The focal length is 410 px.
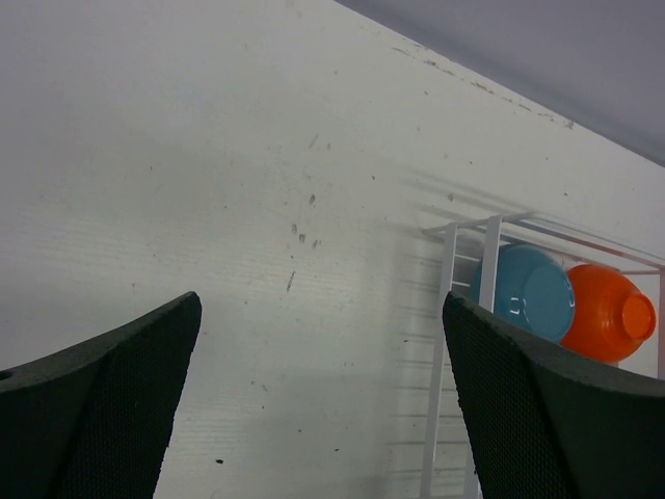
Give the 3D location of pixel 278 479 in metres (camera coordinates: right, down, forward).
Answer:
(-0.052, 0.194, 0.344)

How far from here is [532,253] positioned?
1.260ft

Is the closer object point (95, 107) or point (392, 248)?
point (95, 107)

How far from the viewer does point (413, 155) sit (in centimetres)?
42.8

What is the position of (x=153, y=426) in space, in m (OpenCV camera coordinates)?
(-0.052, 0.049, 0.113)

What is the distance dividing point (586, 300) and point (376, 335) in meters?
0.221

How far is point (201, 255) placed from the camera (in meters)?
0.331

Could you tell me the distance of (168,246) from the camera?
32.1 cm

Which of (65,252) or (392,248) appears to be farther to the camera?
(392,248)

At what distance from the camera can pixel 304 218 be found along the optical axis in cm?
37.2

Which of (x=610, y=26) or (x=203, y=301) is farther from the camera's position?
(x=610, y=26)

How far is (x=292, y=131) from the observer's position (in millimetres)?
372

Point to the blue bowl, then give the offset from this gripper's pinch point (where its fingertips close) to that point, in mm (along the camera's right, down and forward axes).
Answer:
(527, 294), offset (177, 13, 214)

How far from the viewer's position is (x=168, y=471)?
309mm

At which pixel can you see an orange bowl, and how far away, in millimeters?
[608, 312], 400 millimeters

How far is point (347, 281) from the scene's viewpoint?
0.385 meters

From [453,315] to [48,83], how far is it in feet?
1.081

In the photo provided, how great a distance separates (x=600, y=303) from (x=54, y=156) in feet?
1.640

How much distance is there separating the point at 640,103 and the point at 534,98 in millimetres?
139
